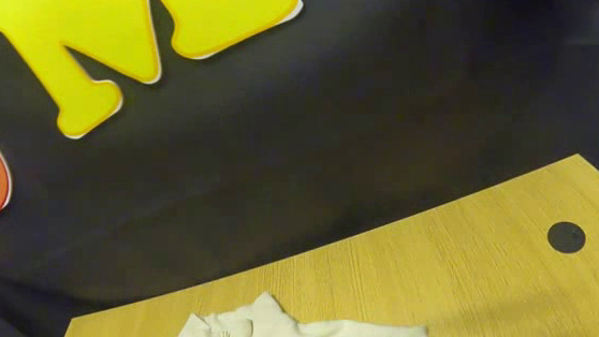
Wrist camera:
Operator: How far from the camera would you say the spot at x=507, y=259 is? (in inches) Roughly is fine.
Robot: 15 inches
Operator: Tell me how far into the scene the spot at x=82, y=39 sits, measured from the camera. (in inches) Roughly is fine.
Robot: 14 inches
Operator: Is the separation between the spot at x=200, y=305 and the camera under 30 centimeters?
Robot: no
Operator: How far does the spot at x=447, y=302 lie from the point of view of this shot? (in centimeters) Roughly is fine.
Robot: 37 centimeters
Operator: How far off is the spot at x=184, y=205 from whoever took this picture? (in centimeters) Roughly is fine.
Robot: 49 centimeters
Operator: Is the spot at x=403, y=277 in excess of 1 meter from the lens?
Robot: no
